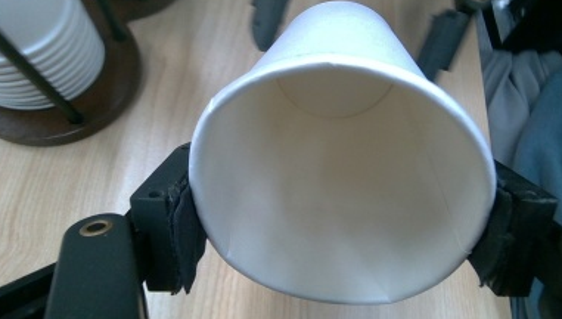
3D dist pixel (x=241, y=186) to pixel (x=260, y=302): 118 millimeters
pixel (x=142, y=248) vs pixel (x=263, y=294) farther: Pixel (x=263, y=294)
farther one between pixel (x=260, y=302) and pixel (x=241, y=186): Pixel (x=260, y=302)
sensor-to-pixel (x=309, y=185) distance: 110 millimeters
